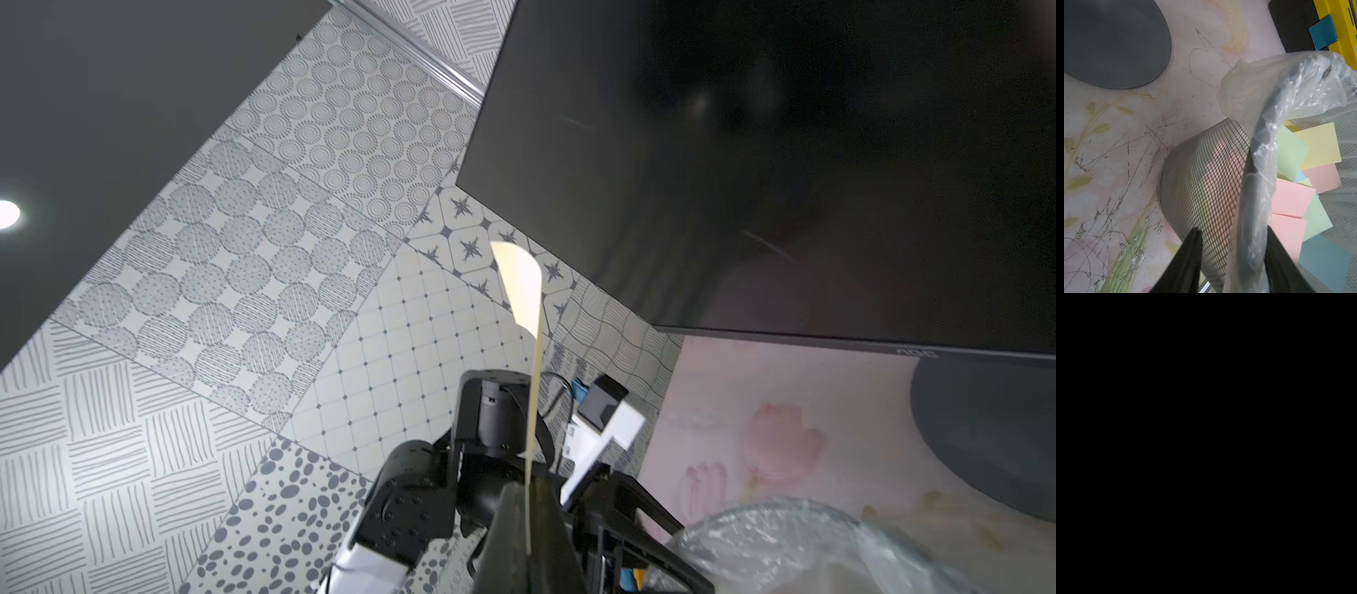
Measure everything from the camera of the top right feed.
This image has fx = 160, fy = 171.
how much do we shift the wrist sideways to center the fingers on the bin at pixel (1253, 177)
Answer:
Approximately 1.0 centimeters right.
